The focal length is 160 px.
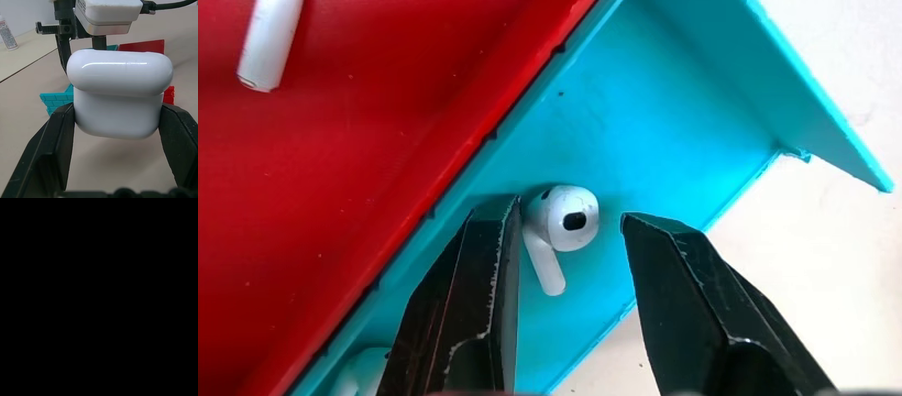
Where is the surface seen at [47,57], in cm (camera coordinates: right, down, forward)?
(-12.5, -10.0, 38.9)

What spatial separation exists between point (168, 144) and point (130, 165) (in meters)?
0.046

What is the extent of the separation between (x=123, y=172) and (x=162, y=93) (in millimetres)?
64

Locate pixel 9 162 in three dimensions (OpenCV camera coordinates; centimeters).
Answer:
(-8.3, 5.8, 14.7)

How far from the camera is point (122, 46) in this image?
0.263 meters

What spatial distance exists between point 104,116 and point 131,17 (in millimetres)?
77

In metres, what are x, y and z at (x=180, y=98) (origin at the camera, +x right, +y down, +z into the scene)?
(0.088, -0.001, 0.173)

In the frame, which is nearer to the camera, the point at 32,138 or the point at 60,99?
the point at 32,138

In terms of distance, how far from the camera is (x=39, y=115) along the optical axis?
200mm

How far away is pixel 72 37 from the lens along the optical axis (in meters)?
0.186

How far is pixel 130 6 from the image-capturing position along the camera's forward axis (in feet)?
0.353

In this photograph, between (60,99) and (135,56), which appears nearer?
(135,56)

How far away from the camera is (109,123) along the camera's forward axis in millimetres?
88

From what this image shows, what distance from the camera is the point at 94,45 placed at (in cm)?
18.2

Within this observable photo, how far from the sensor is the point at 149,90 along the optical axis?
7.1cm

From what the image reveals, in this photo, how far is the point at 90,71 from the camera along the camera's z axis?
72 mm

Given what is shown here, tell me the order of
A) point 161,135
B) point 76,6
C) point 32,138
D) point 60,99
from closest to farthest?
point 32,138 < point 161,135 < point 76,6 < point 60,99

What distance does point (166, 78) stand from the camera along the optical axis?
70mm

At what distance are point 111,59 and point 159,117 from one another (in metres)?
0.043

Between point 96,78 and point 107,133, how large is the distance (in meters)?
0.034

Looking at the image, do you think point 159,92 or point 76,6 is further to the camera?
point 76,6

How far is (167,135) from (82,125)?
4.6 cm

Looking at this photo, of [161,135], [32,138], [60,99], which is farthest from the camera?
[60,99]
